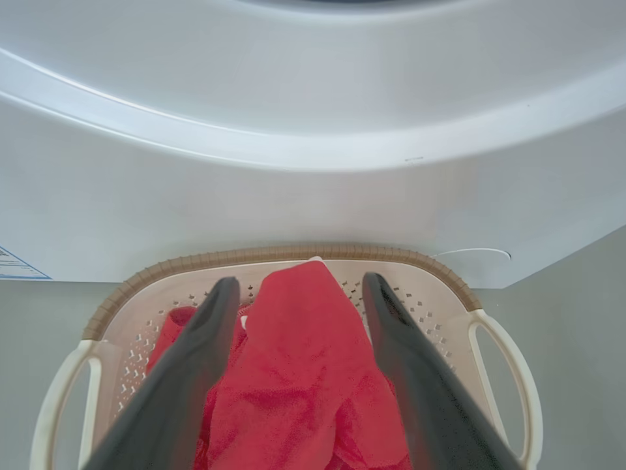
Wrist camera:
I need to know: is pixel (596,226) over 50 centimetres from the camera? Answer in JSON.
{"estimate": false}

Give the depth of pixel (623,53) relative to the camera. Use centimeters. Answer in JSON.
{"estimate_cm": 13.8}

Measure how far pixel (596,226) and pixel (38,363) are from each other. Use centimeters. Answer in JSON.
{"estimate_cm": 51.8}

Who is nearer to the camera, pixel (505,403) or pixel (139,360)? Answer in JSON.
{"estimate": "pixel (139,360)"}

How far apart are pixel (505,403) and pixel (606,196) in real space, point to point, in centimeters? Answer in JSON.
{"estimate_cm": 23.7}

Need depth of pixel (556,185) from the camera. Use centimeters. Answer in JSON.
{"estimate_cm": 20.5}

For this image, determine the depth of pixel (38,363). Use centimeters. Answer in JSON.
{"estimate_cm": 30.0}

